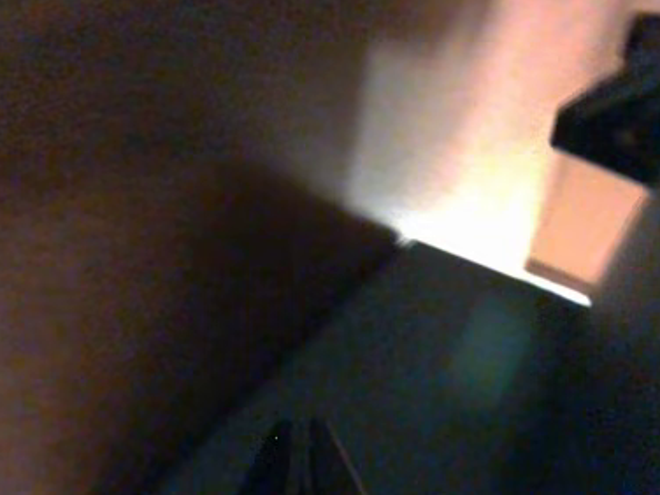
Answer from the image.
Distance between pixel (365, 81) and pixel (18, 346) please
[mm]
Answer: 123 millimetres
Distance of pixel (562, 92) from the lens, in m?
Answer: 0.499 metres
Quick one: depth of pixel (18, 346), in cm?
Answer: 9.9 centimetres
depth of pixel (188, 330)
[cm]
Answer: 14.4 centimetres
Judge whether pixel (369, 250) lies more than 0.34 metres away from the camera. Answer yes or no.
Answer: no
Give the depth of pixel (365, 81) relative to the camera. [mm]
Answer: 176 millimetres
